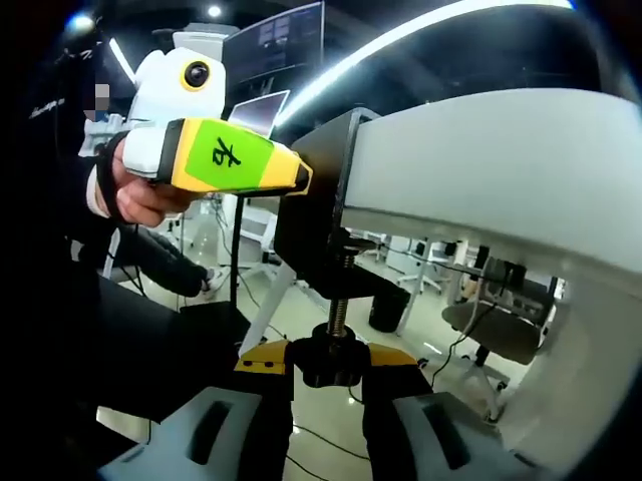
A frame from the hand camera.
<question>Could you estimate how far the black clamp fixture at column 312, row 215 is from the camera? Give it in cm.</question>
<answer>6.3 centimetres</answer>
<question>How far is pixel column 393, row 198 from where the picture was taken? Give it in cm.</question>
<answer>4.2 centimetres</answer>
<question>Based on this photo, what's the distance between pixel column 393, row 198 and pixel column 369, row 339? Give it in cm.</question>
<answer>132.8 centimetres</answer>
<question>What's the distance from my viewpoint to pixel column 240, row 338? Give it in cm.</question>
<answer>85.9 centimetres</answer>
<question>How far back from the lens is pixel column 369, row 339? Give it in cm.</question>
<answer>119.6 centimetres</answer>
